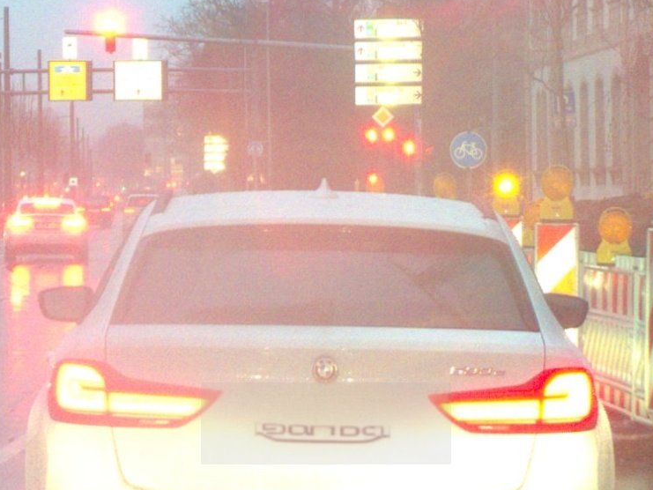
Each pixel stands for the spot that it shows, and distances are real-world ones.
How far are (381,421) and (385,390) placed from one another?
3.7 inches

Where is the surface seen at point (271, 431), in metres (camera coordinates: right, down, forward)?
(-0.15, 0.51, 8.26)

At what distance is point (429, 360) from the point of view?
831 centimetres

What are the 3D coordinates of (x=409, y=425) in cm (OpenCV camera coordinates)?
(23, 49, 830)

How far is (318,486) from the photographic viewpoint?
8.28 metres

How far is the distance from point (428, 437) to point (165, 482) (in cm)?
74

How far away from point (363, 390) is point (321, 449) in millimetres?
196

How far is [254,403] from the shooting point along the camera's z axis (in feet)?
27.2

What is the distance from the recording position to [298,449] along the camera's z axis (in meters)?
8.26

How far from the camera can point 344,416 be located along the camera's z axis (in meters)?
8.28

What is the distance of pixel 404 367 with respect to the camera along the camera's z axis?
8309 millimetres

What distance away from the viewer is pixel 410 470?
8.26 m

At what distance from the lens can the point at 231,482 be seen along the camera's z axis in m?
8.28

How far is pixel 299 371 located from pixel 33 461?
76 cm

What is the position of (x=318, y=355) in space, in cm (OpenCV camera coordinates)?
(-2, 30, 831)

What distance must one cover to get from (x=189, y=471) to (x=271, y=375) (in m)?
0.34

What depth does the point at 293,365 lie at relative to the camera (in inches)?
326
